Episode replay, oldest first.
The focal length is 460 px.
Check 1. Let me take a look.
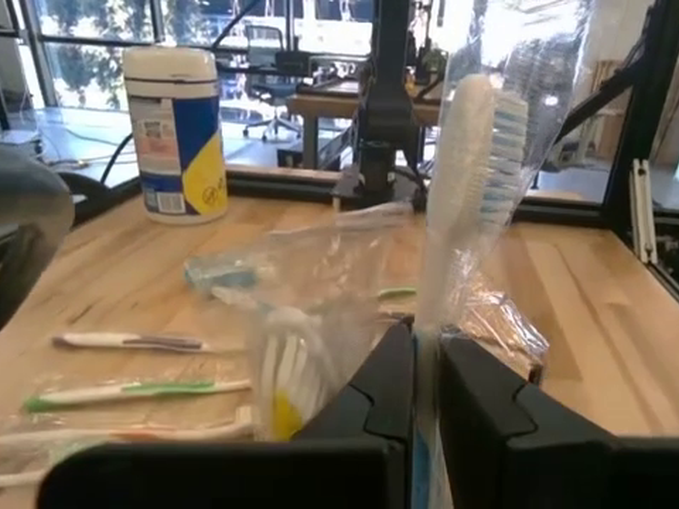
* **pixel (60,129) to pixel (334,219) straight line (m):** 4.76
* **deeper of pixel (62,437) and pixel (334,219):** pixel (334,219)
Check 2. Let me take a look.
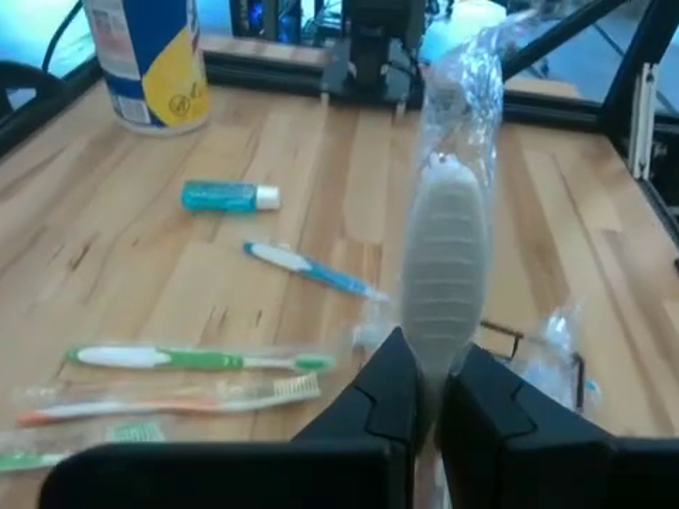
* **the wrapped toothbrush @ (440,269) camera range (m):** 0.07
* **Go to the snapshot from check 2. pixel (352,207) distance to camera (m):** 0.48
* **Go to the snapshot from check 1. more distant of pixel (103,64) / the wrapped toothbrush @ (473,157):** pixel (103,64)
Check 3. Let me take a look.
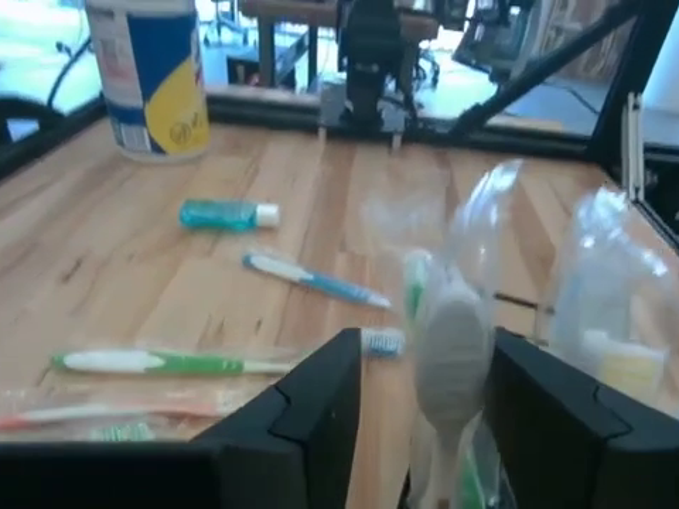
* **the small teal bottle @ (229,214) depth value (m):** 0.45
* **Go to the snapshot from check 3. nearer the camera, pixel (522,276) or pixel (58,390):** pixel (58,390)
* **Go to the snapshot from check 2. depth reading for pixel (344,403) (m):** 0.07
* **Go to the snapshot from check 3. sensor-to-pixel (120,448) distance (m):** 0.04
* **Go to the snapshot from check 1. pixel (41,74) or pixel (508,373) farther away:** pixel (41,74)
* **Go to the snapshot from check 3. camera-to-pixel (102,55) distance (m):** 0.50
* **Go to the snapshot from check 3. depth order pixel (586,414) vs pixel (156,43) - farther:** pixel (156,43)
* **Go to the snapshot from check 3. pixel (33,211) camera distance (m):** 0.46
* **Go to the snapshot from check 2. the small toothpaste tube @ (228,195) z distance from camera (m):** 0.45
